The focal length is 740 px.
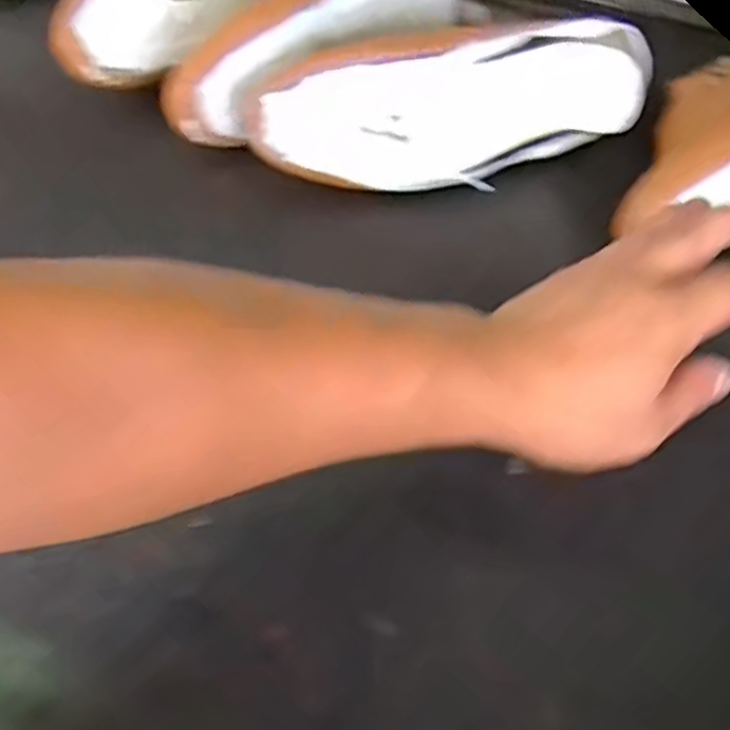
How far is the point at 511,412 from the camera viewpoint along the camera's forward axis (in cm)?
27.6

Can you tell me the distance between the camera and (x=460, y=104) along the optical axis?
0.468m

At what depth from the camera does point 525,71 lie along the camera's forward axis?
0.463 metres

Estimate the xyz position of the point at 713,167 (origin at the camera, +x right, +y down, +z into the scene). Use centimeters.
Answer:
(19.9, -11.3, 42.2)

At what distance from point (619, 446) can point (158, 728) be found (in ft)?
0.708

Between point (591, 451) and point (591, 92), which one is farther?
point (591, 92)

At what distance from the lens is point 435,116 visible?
1.544ft

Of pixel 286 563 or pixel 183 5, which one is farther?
pixel 183 5

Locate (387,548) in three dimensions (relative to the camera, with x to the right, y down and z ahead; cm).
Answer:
(1.0, 8.7, 34.8)

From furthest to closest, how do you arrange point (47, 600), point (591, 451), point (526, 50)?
point (526, 50), point (47, 600), point (591, 451)

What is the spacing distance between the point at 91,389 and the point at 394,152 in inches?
13.20

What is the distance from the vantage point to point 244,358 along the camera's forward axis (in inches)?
8.23

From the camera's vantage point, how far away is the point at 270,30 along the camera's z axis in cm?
46.9

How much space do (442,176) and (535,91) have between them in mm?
78

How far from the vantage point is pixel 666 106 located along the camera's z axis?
0.519 m

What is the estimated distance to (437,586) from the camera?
0.335m

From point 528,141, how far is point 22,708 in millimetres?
425

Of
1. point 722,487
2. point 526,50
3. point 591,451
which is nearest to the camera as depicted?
point 591,451

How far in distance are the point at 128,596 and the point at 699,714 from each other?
0.246 meters

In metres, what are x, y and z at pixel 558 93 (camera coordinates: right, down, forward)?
(0.123, -0.173, 0.472)

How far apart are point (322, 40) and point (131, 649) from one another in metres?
0.380

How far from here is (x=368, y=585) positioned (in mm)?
337

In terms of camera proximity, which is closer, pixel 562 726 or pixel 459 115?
pixel 562 726
